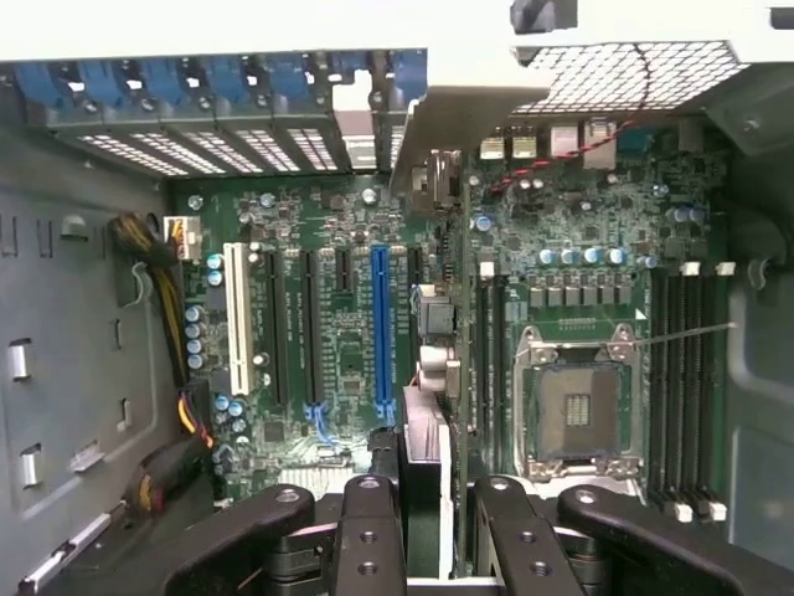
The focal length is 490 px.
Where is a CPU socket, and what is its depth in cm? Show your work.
Pixel: (577, 402)
Endpoints: (575, 343), (578, 472)
Apparent size = sqrt((578 - 575)**2 + (472 - 343)**2) = 129 px
Physical size ~ 7.8 cm
Depth = focal length * physical size / apparent size = 490 * 7.8 / 129 = 29.6 cm
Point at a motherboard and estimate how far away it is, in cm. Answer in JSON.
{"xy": [336, 371], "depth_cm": 28.9}
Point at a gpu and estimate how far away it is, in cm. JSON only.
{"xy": [423, 478], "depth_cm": 11.8}
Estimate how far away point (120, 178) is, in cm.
23.4
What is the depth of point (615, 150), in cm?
27.7
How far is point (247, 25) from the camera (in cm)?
13.0
